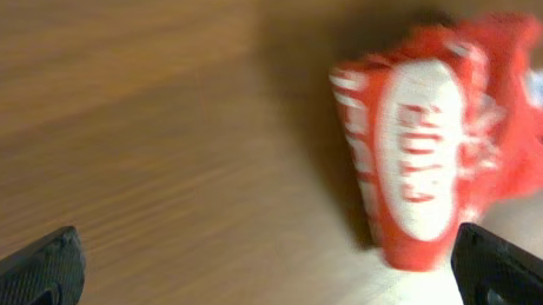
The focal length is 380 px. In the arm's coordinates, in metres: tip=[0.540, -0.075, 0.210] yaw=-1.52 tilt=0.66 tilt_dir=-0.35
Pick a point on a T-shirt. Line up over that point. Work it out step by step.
T-shirt: pixel (447, 157)
Where the gripper would land: (188, 190)
Gap right in the image ≈ 0.185 m
Gap up in the image ≈ 0.028 m
Image right, in the arm's axes = (cos(yaw), sin(yaw)) = (cos(-1.52), sin(-1.52)) = (0.051, -0.999)
Image up, in the arm's axes = (-sin(yaw), cos(yaw)) = (0.999, 0.051)
Move = gap right · image right + gap up · image up = 0.185 · (0.051, -0.999) + 0.028 · (0.999, 0.051) = (0.037, -0.183) m
New position = tip + move = (0.540, -0.075) + (0.037, -0.183) = (0.577, -0.258) m
Distance to move = √(0.037² + (-0.183)²) = 0.187 m
Lined up before the move (within 0.02 m)? 0.187 ≥ 0.02, so no
